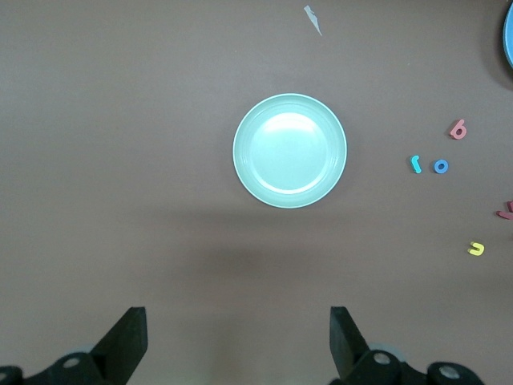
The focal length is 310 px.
How far off is the green plate at pixel 289,142 from the hand's fingertips?
1: 42.7cm
2: 12.1cm
3: 22.7cm
1
